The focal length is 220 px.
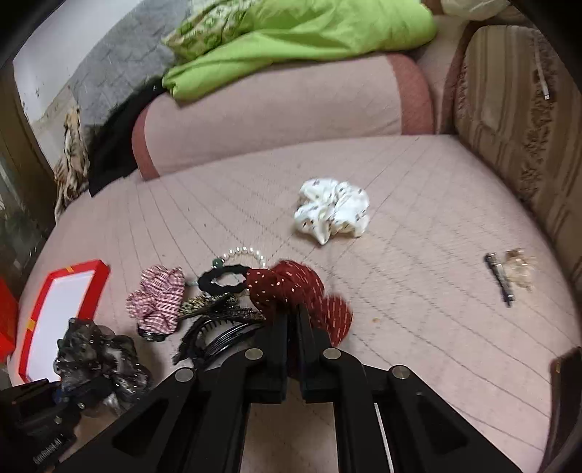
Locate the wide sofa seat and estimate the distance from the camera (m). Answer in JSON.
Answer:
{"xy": [418, 291], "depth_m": 0.180}

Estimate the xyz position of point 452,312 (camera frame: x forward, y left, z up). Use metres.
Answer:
(0.157, -0.150, -0.056)

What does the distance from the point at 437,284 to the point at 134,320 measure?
0.34m

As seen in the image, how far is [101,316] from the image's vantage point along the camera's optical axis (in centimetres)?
23.0

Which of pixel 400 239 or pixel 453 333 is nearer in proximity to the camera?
pixel 453 333

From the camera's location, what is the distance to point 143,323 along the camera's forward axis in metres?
0.18

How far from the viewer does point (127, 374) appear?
0.13 metres

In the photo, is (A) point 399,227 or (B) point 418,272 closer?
(B) point 418,272

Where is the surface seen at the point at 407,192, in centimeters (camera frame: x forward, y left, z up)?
(26.7, -16.5, 8.0)

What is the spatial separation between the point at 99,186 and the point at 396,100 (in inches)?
35.07

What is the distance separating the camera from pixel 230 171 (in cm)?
39.8

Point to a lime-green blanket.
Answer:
(291,32)

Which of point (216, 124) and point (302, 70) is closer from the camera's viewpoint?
point (302, 70)

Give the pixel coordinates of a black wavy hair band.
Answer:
(222,280)

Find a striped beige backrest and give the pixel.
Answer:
(516, 108)

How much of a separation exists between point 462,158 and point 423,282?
12.78 inches

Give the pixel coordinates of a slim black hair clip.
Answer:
(500,278)

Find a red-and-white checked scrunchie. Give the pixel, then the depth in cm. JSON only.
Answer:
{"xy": [156, 298], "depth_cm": 19.6}

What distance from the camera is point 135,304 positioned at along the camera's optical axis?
0.20m

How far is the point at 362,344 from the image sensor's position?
0.16 meters

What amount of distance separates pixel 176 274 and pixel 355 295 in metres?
0.17

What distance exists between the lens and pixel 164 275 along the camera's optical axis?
20.6cm

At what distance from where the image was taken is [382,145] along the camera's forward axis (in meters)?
0.37
